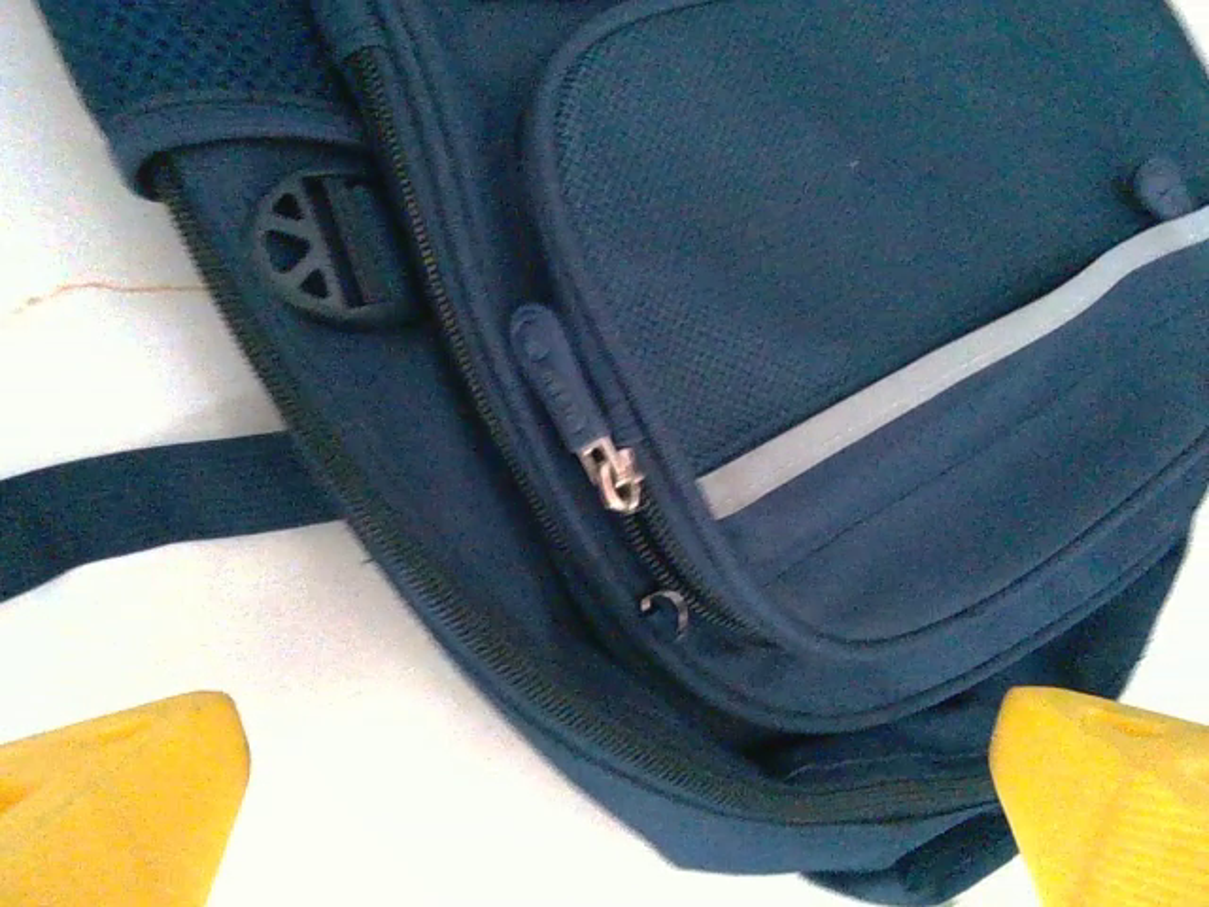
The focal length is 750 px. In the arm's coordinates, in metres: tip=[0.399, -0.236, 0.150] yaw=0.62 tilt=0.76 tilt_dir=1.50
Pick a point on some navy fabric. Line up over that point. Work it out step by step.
Navy fabric: pixel (72, 514)
Spot straight below the gripper: (450, 659)
Gap right in the picture ≈ -0.071 m
Gap up in the picture ≈ 0.031 m
Picture right, in the arm's axes = (cos(yaw), sin(yaw)) = (cos(0.62), sin(0.62)) = (0.814, 0.581)
Picture up, in the arm's axes = (-sin(yaw), cos(yaw)) = (-0.581, 0.814)
Move = gap right * picture right + gap up * picture up = -0.071 * (0.814, 0.581) + 0.031 * (-0.581, 0.814) = (-0.076, -0.016) m
Goal = tip + move = (0.399, -0.236) + (-0.076, -0.016) = (0.323, -0.252) m
Distance to move = sqrt((-0.076)^2 + (-0.016)^2) = 0.078 m
Lined up before the move (within 0.02 m)? 0.078 >= 0.02, so no
